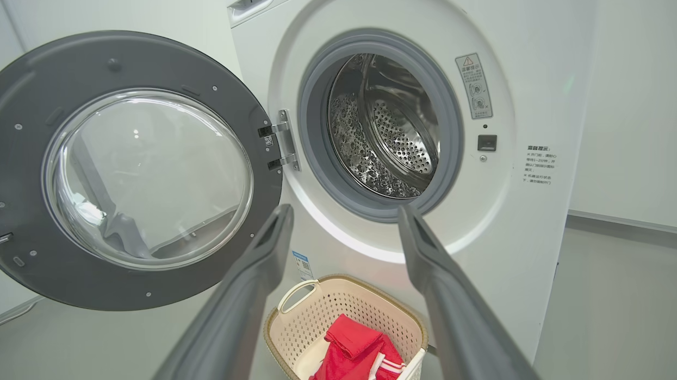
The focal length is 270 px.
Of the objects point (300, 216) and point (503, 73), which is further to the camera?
point (300, 216)

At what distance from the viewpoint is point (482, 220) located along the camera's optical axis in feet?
1.258

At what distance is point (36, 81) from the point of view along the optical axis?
31.5 cm

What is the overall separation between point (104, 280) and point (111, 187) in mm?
149

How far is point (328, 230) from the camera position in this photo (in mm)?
588

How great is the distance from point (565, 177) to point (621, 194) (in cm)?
67.1

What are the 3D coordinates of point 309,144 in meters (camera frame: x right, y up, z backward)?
(-0.063, 0.094, -0.561)

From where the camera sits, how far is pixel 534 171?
0.313m

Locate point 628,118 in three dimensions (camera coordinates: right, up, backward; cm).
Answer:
(72.3, 18.2, -65.3)

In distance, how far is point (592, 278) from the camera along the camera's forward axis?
66.0 centimetres

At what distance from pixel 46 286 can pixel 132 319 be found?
616mm

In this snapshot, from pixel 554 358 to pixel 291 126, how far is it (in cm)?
71.4

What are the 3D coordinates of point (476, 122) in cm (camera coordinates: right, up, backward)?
(17.7, 8.6, -35.0)

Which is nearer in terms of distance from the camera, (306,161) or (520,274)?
(520,274)

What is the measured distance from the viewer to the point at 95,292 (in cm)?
37.7

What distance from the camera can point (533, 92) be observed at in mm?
290

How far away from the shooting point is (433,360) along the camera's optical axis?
1.705ft

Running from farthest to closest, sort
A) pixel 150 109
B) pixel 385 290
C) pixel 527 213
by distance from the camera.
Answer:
pixel 385 290 > pixel 150 109 > pixel 527 213

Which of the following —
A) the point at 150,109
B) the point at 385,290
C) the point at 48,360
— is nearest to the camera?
the point at 150,109

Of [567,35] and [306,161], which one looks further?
[306,161]

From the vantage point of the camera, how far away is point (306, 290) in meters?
0.666

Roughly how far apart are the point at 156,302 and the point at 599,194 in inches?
44.22

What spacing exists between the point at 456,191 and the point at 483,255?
0.103 m
